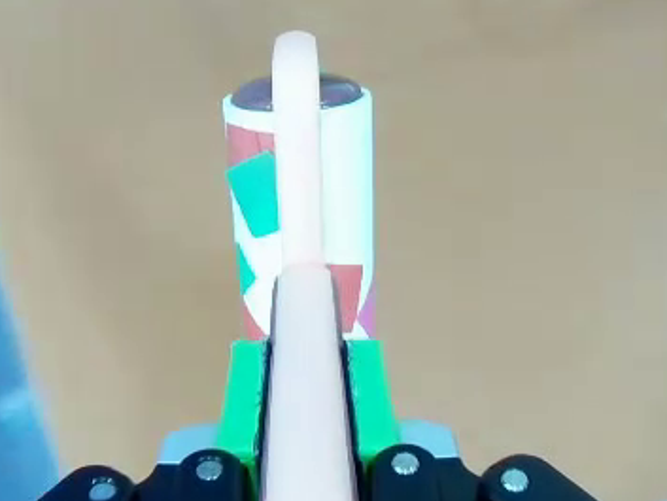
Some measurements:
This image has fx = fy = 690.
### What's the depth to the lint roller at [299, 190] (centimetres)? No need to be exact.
Looks like 15 centimetres.

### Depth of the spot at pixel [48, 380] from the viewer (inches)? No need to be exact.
Somewhere near 21 inches.

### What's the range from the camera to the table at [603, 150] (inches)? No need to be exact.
Estimated at 21 inches.

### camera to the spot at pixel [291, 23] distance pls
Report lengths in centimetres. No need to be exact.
That's 50 centimetres.

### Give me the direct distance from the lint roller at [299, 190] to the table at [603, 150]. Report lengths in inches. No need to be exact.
Just about 18 inches.

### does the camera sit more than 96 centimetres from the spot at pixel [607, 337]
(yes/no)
no

